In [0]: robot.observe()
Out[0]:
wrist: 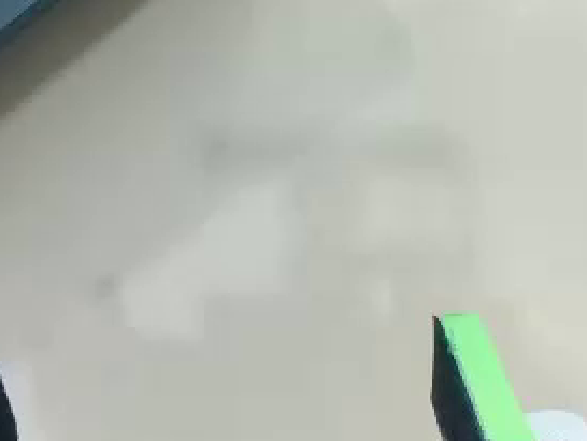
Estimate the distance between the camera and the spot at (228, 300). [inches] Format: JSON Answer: {"answer_in": 9.7}
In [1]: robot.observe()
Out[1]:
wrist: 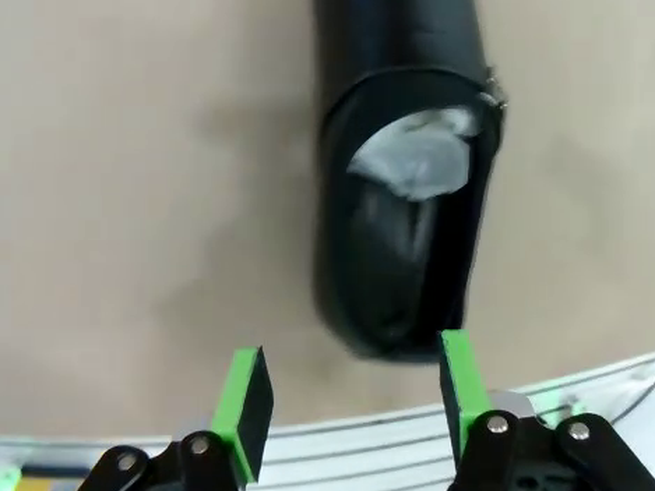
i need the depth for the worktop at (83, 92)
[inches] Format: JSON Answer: {"answer_in": 9.4}
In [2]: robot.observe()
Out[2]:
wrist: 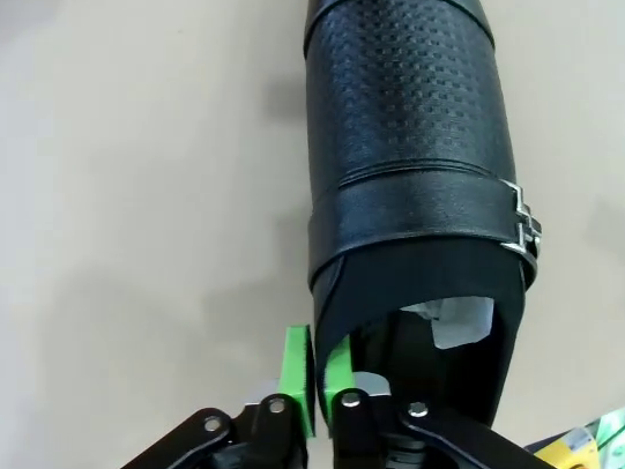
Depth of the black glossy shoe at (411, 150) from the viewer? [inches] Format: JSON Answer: {"answer_in": 4.7}
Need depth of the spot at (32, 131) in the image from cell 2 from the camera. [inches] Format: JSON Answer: {"answer_in": 7.4}
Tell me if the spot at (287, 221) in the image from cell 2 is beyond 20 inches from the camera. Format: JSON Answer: {"answer": false}
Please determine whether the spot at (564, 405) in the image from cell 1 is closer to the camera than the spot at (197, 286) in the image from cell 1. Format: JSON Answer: {"answer": false}
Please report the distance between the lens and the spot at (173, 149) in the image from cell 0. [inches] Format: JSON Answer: {"answer_in": 9.7}
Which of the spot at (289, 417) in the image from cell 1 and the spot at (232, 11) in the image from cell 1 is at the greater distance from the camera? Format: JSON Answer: {"answer": "spot at (289, 417) in the image from cell 1"}
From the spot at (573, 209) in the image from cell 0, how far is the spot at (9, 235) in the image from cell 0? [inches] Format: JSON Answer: {"answer_in": 7.3}
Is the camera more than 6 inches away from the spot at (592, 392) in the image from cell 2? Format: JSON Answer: {"answer": true}
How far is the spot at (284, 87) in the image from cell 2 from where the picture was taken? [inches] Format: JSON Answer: {"answer_in": 7.5}
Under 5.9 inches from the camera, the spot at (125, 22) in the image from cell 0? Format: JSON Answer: {"answer": false}
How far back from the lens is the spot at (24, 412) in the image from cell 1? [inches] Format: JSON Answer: {"answer_in": 10.4}
